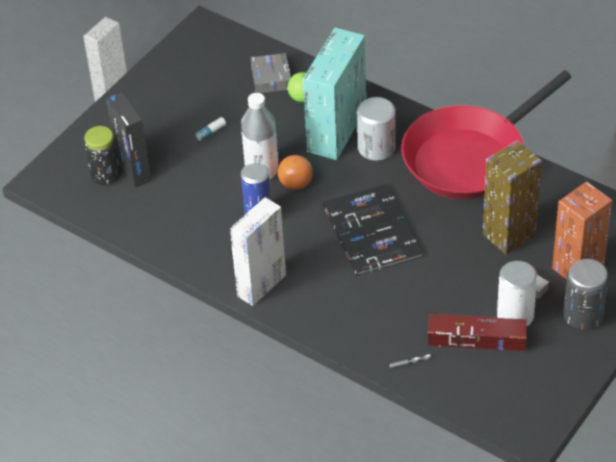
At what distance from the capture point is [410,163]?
3508mm

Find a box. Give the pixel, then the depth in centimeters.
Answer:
[581, 228], 319.3 centimeters

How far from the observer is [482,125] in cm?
357.9

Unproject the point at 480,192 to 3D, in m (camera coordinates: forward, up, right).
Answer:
(3.430, 0.075, 0.332)

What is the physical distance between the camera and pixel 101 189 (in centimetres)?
352.7

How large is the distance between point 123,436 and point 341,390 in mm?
530

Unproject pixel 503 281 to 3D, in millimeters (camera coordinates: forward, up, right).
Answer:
(3173, -90, 349)

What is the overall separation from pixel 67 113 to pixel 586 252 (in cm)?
209.9

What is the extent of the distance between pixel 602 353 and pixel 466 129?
0.611 meters

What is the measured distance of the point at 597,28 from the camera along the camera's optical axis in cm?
509.8

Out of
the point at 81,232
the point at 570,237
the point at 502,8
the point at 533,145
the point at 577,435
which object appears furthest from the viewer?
the point at 502,8

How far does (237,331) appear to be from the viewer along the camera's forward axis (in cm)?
441.3

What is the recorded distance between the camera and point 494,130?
3.568 metres

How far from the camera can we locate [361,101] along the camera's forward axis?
360.1 centimetres

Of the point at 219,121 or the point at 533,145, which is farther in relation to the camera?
the point at 533,145

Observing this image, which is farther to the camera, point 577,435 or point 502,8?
point 502,8

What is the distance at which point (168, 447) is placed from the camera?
4190 mm

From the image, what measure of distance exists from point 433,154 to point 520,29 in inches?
65.18
